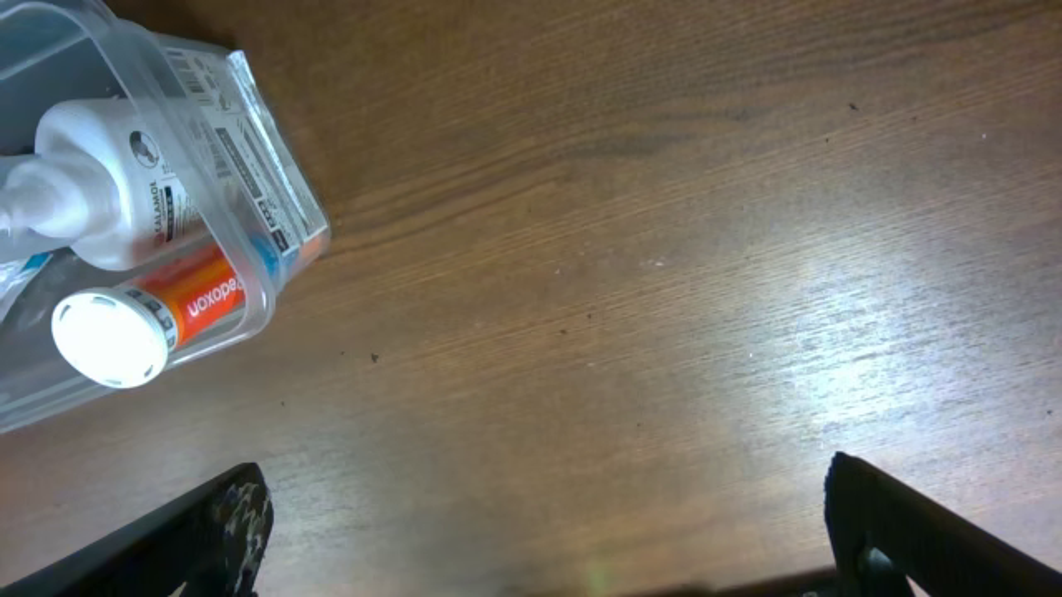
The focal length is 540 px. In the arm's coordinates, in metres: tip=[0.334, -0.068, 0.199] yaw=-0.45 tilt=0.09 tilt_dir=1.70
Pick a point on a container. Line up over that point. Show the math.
Container: pixel (78, 55)
Where the gripper would land: (547, 226)
Offset right in the picture ~ -0.176 m
Offset up in the picture ~ 0.080 m
Picture right, in the arm's axes = (cos(yaw), sin(yaw)) = (cos(-0.45), sin(-0.45)) = (0.900, -0.435)
Picture up, in the arm's axes = (-sin(yaw), cos(yaw)) = (0.435, 0.900)
Move = offset right * picture right + offset up * picture up = -0.176 * (0.900, -0.435) + 0.080 * (0.435, 0.900) = (-0.124, 0.149) m
New position = tip + move = (0.334, -0.068) + (-0.124, 0.149) = (0.210, 0.081) m
Distance to move = sqrt((-0.124)**2 + 0.149**2) = 0.194 m
Already lined up (within 0.02 m)? 0.194 >= 0.02, so no
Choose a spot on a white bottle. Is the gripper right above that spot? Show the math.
White bottle: pixel (93, 196)
Where the gripper would land: (547, 226)
Offset right in the picture ~ -0.158 m
Offset up in the picture ~ 0.033 m
Picture right, in the arm's axes = (cos(yaw), sin(yaw)) = (cos(-0.45), sin(-0.45)) = (0.900, -0.435)
Picture up, in the arm's axes = (-sin(yaw), cos(yaw)) = (0.435, 0.900)
Move = offset right * picture right + offset up * picture up = -0.158 * (0.900, -0.435) + 0.033 * (0.435, 0.900) = (-0.128, 0.098) m
New position = tip + move = (0.334, -0.068) + (-0.128, 0.098) = (0.206, 0.030) m
Distance to move = sqrt((-0.128)**2 + 0.098**2) = 0.161 m
Lined up (within 0.02 m)? 0.161 >= 0.02, so no
